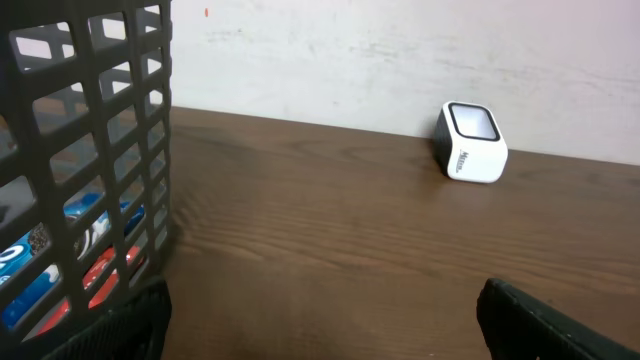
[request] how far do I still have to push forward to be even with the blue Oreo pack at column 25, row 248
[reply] It's 4.4 inches.
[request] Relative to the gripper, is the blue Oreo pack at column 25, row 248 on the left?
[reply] Yes
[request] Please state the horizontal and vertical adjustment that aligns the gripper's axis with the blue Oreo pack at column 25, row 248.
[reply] Go 8.3 inches left and 2.8 inches down.
